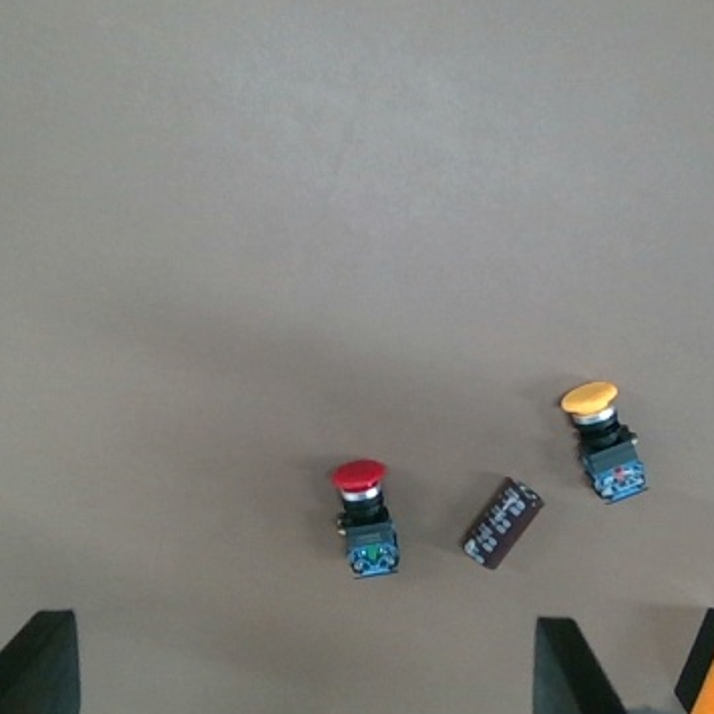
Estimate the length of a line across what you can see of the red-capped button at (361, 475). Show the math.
True size ≈ 3.6 cm
Endpoints: (332, 475), (383, 475)
Size in the image = 383 - 332 = 51 px
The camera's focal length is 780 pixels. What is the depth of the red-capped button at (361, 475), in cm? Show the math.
Distance from the camera = focal length · true size / size in the image = 780 · 3.6 / 51 = 55.1 cm
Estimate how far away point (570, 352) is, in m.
0.551
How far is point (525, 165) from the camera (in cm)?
53.1
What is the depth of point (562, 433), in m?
0.561
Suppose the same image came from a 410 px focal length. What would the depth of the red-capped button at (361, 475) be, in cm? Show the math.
Distance from the camera = focal length · true size / size in the image = 410 · 3.6 / 51 = 28.9 cm
